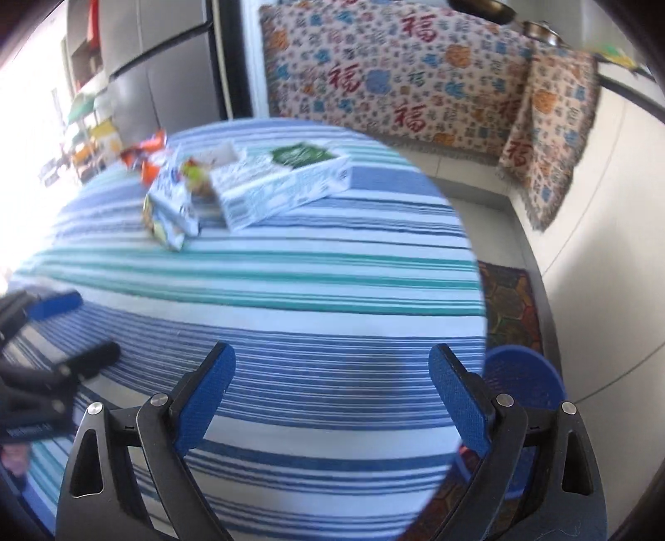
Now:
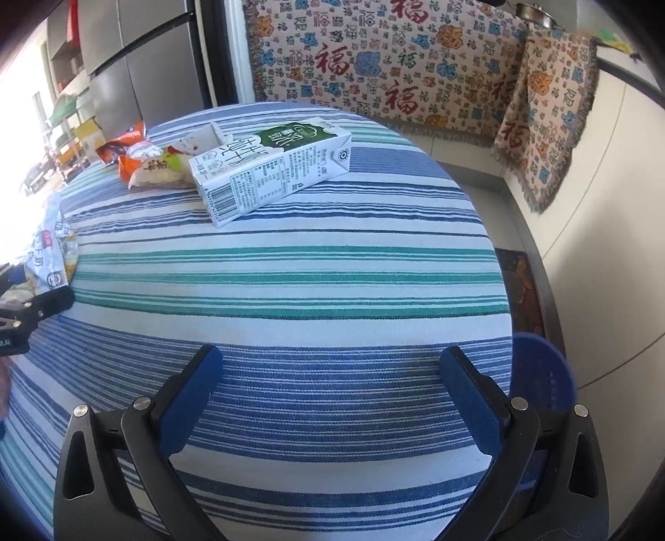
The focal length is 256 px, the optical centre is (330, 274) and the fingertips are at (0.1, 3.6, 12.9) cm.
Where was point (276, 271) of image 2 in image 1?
[280, 271]
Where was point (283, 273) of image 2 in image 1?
[285, 273]
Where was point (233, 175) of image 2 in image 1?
[247, 188]
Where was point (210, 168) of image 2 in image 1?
[227, 181]
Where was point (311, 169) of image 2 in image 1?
[315, 186]
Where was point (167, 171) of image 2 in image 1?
[188, 180]
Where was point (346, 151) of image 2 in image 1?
[346, 170]
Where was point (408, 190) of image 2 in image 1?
[400, 206]
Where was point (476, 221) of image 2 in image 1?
[459, 235]
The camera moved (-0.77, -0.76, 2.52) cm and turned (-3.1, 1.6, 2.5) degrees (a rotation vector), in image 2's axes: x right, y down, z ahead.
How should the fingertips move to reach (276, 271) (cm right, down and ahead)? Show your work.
Same point in image 1: (280, 271)
Lens distortion: small
Corrected for the turn = (280, 271) rotated by (3.1, -1.6, -2.5) degrees = (272, 259)
Parallax in y = 259 - 271 = -12 px
Pixels from centre = 259 - 274 = -15 px
Depth = (focal length × move down - pixels from centre × move ahead) / parallax = (256 × (-0.76) - (-15) × 2.52) / (-12) = (-194.56 - (-37.8)) / (-12) = -156.76 / (-12) = 13.1 cm
Right of the camera = (x - centre x) × depth / focal length = (276 - 330) × 13.1 / 256 = -2.8 cm
Down from the camera = (y - centre y) × depth / focal length = (271 - 274) × 13.1 / 256 = -0.2 cm
Offset = (right, down, depth) - fingertips = (-2.8, -0.2, 13.1) - (0.1, 3.6, 12.9) = (-2.9, -3.8, 0.2) cm
If I closed now, would that point be between the fingertips? no
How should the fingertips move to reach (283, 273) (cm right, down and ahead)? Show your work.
Same point in image 1: (285, 273)
Lens distortion: small
Corrected for the turn = (285, 273) rotated by (3.1, -1.6, -2.5) degrees = (277, 261)
Parallax in y = 261 - 273 = -12 px
Pixels from centre = 261 - 274 = -13 px
Depth = (focal length × move down - pixels from centre × move ahead) / parallax = (256 × (-0.76) - (-13) × 2.52) / (-12) = (-194.56 - (-32.76)) / (-12) = -161.8 / (-12) = 13.5 cm
Right of the camera = (x - centre x) × depth / focal length = (283 - 330) × 13.5 / 256 = -2.5 cm
Down from the camera = (y - centre y) × depth / focal length = (273 - 274) × 13.5 / 256 = -0.1 cm
Offset = (right, down, depth) - fingertips = (-2.5, -0.1, 13.5) - (0.1, 3.6, 12.9) = (-2.6, -3.7, 0.6) cm
If I closed now, would that point be between the fingertips? no
